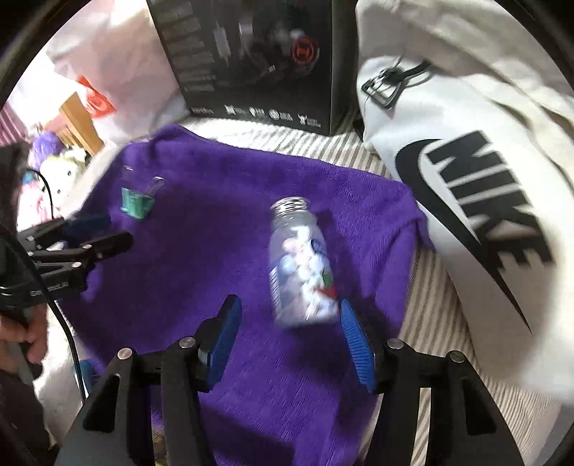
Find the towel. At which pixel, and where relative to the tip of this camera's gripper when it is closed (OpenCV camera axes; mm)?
(222, 200), offset (-62, -74, 55)

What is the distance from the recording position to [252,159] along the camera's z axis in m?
0.164

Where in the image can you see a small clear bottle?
[303,265]

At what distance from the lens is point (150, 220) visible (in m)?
0.185

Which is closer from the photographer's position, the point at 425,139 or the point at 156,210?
the point at 425,139

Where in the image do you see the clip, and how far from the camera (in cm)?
[136, 204], 17.9 cm

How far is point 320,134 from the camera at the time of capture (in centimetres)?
22.2

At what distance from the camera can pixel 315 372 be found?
0.124 m

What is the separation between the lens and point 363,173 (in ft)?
0.476

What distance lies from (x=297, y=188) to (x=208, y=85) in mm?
186

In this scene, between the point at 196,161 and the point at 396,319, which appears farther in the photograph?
the point at 196,161

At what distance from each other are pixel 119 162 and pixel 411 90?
31.6 centimetres

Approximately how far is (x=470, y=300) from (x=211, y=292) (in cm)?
18.5

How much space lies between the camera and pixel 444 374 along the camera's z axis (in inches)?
2.16

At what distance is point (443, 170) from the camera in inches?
4.09

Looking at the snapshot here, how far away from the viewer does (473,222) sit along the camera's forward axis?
93mm

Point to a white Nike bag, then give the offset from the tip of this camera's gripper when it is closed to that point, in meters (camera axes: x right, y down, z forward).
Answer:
[477, 186], offset (0.099, -0.068, -0.044)

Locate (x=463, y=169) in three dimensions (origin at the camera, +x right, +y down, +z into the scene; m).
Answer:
(0.096, -0.042, 0.091)

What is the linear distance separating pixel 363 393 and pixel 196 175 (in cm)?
22.3

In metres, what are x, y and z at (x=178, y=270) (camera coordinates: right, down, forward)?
(-0.091, 0.021, 0.162)

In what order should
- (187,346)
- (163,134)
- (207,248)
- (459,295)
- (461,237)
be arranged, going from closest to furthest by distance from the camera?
(187,346), (461,237), (459,295), (207,248), (163,134)
